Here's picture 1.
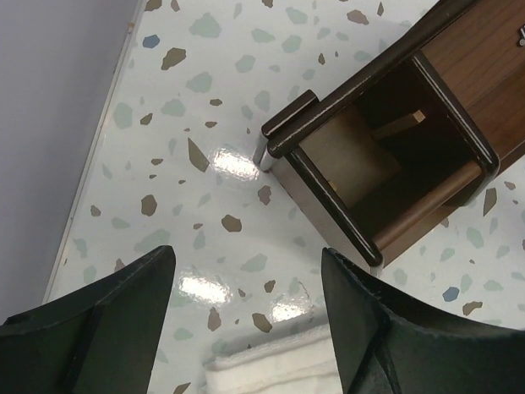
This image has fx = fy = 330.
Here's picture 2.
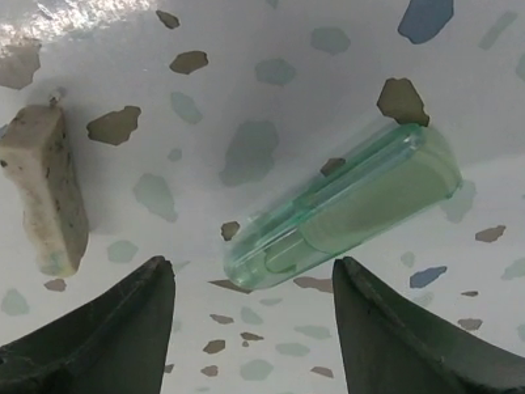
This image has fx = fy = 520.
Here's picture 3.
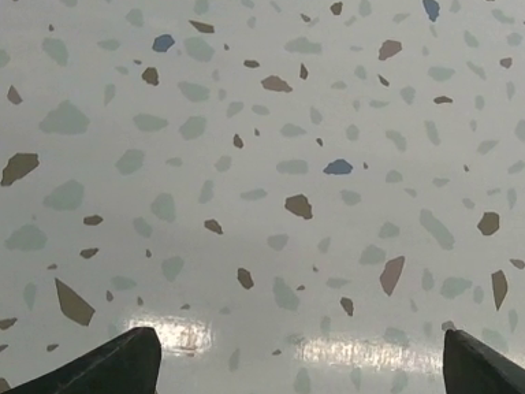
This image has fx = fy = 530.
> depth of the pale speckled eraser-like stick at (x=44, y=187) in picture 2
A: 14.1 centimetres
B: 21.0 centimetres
A
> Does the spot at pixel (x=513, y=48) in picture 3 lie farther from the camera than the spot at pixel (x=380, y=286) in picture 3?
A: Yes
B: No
A
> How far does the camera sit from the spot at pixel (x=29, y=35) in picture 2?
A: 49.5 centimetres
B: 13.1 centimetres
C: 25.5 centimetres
B
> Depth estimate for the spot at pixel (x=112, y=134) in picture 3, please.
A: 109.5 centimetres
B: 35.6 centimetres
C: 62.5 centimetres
B
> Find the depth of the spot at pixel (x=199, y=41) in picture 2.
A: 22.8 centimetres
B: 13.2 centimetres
B
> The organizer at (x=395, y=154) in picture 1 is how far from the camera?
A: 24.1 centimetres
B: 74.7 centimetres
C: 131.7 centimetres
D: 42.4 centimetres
A
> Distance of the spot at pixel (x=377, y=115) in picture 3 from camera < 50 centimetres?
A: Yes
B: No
A
